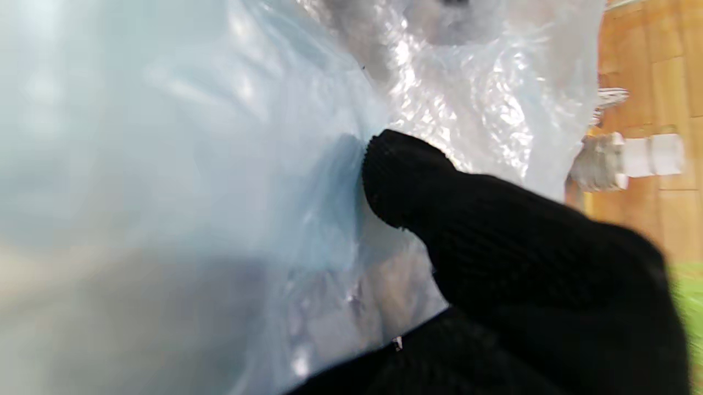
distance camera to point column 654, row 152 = 29.7 cm
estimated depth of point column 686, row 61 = 30.3 cm
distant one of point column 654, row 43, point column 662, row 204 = point column 654, row 43
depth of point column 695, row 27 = 30.6 cm
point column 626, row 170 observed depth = 30.8 cm
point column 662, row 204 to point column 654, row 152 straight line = 5.4 cm
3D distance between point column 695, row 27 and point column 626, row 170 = 17.1 cm
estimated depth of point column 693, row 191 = 27.1 cm
